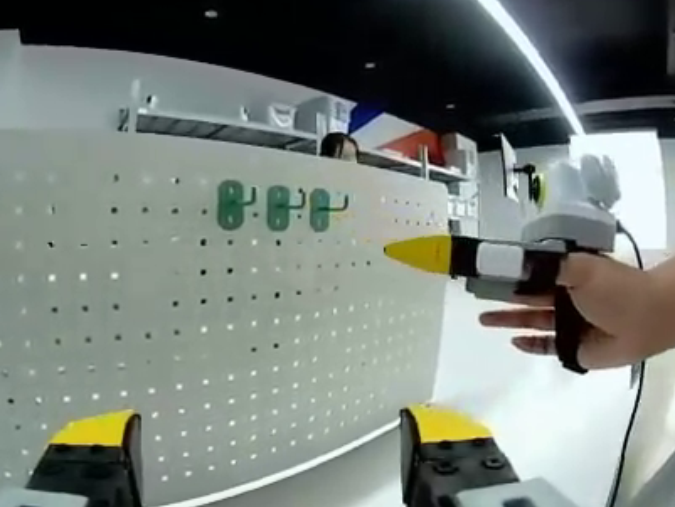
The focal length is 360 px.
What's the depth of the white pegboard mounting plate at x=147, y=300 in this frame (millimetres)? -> 256 mm, roughly.
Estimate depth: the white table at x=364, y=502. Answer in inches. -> Estimated at 12.9 in.
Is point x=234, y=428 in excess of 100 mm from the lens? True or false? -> true
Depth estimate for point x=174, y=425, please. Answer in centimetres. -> Maybe 27.5 cm.
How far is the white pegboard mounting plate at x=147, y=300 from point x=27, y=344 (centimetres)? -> Close to 10.9 cm.
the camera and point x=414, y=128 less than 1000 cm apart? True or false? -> true
